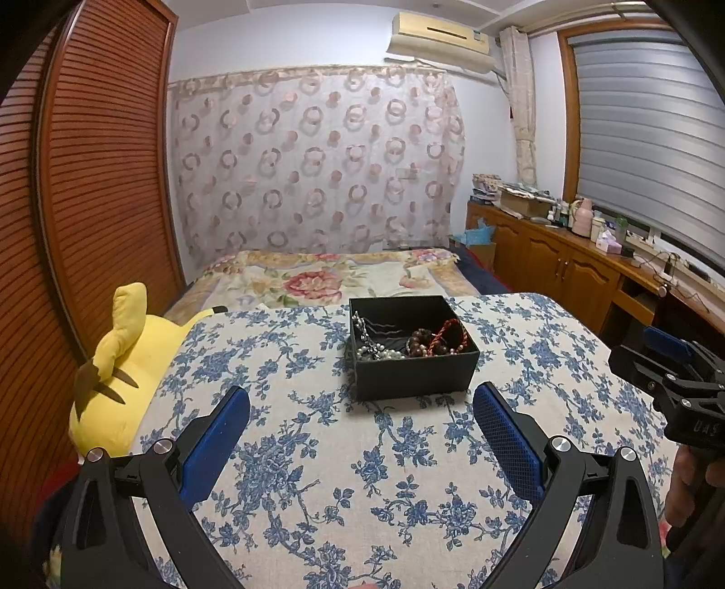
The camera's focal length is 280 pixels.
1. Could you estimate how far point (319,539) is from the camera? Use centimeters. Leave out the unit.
15.4
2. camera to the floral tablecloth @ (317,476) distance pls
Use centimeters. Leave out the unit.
20.5
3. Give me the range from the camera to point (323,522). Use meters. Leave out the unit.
0.167
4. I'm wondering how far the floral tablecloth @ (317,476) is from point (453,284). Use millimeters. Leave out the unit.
1136
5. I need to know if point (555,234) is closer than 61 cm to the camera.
no
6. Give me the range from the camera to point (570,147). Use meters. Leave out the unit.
1.322
